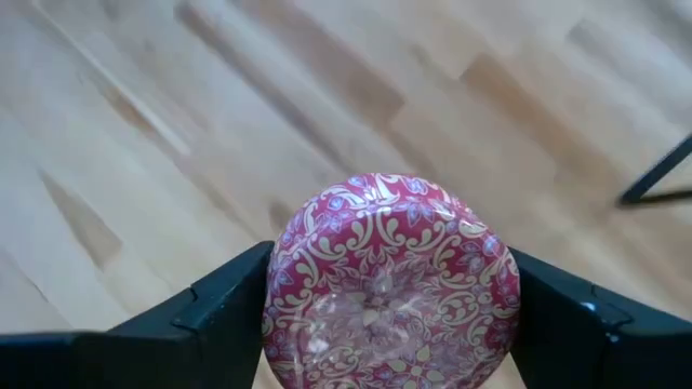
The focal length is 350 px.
**Question:** Tell me how far it is between the red patterned bowl at x=391, y=283 and the spot at x=662, y=206.
**Answer:** 319 millimeters

**Question:** please estimate depth for the spot at x=324, y=50
**Answer:** 322 millimeters

**Question:** What's the camera's distance to the spot at x=84, y=172?
**Answer:** 323 millimeters

**Question:** How far is the spot at x=418, y=266 from where the picture was taken?
**Answer:** 83 millimeters

**Question:** Camera-to-spot at x=662, y=206 range?
**Answer:** 287 millimeters

**Question:** Is the camera closer to the red patterned bowl at x=391, y=283 than to the spot at x=147, y=69?
**Answer:** yes

**Question:** Where along the depth axis is the spot at x=328, y=278, counting from the camera?
**Answer:** 84 millimeters

